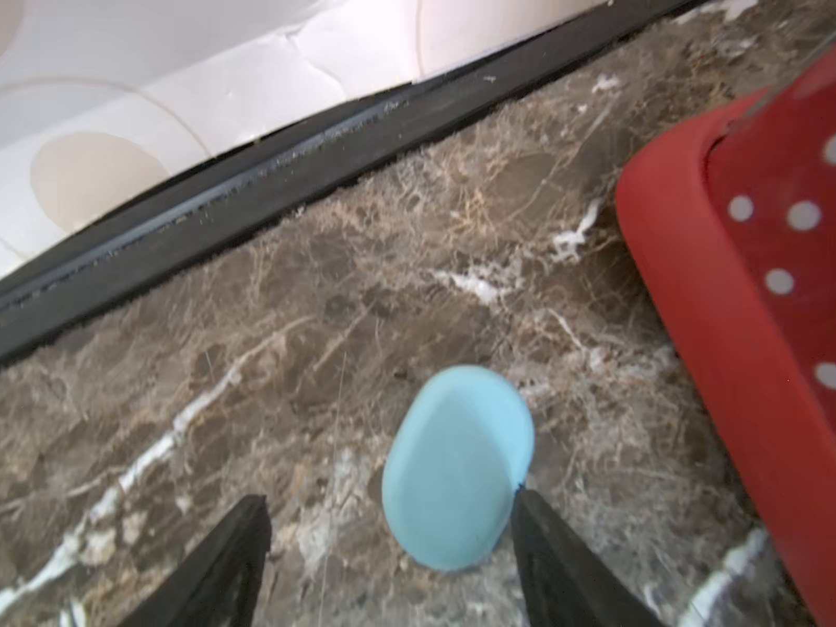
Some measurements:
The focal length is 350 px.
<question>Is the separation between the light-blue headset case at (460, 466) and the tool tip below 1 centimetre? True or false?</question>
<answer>false</answer>
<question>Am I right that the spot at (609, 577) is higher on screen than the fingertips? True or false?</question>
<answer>false</answer>
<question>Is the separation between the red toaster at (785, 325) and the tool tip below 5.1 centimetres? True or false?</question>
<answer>false</answer>
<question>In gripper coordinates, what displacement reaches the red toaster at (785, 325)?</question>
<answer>right 10.2 centimetres, then up 4.4 centimetres, then forward 1.8 centimetres</answer>
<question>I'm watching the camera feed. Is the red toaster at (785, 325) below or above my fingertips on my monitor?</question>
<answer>above</answer>
